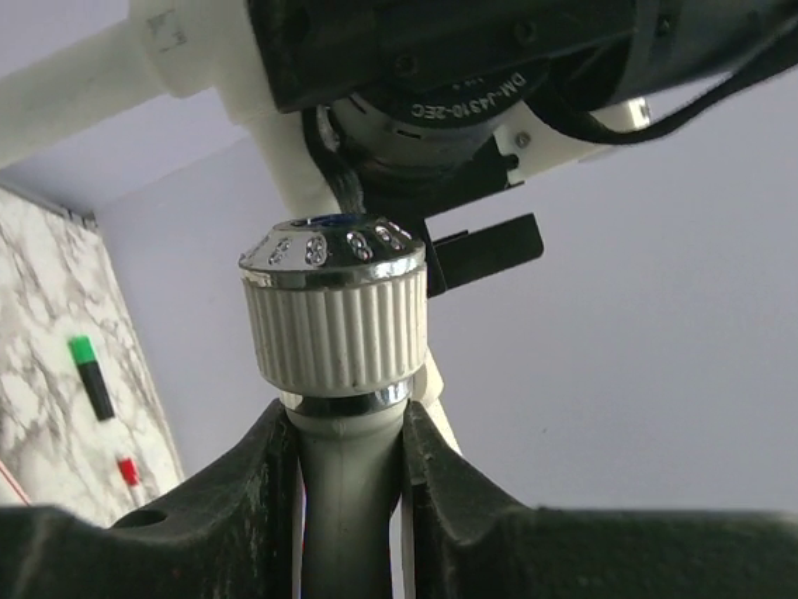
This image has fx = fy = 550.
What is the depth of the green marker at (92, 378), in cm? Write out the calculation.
True size: about 10.5 cm
Edge pixels: (77, 336), (107, 418)
Size in the image = sqrt((107 - 77)^2 + (418 - 336)^2) = 87 px
Distance = focal length * true size / size in the image = 550 * 10.5 / 87 = 66.4 cm
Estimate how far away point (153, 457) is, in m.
0.734
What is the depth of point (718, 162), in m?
0.716
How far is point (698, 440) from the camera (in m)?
0.690
